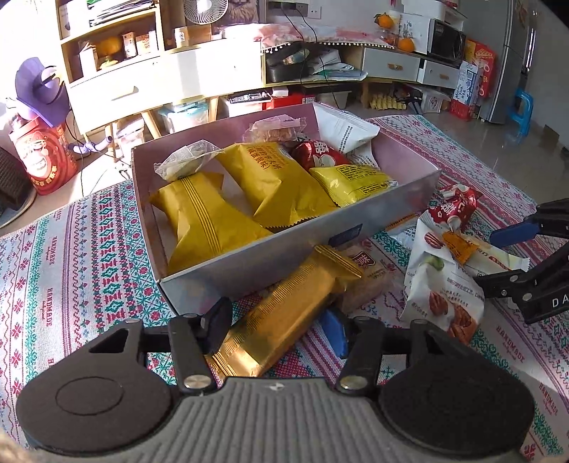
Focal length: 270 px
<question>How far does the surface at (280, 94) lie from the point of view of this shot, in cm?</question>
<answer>roughly 106.8 centimetres</answer>
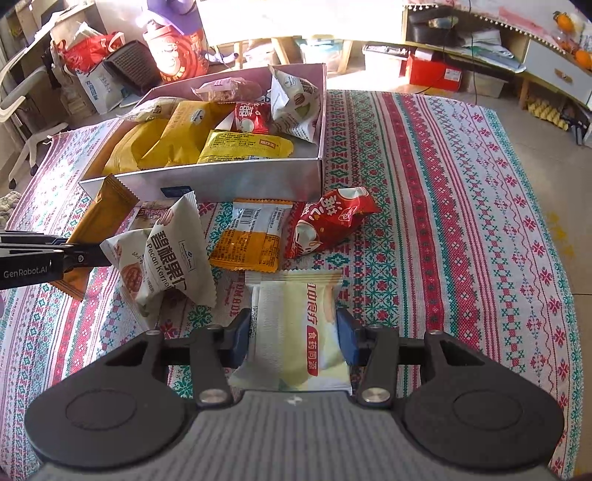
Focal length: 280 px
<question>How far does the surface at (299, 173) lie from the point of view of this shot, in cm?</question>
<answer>roughly 19.8 centimetres</answer>
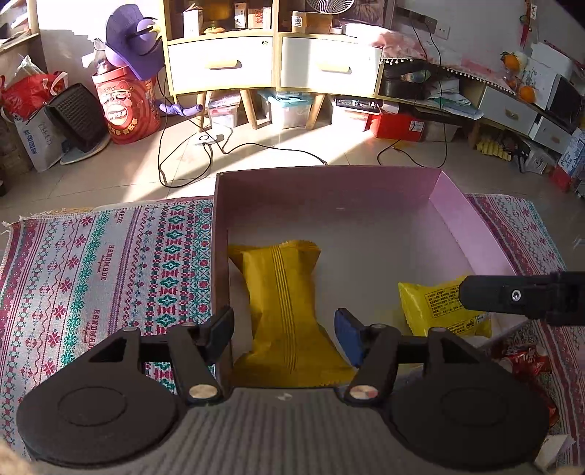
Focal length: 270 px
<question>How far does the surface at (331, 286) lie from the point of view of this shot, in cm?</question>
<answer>roughly 22.4 centimetres</answer>
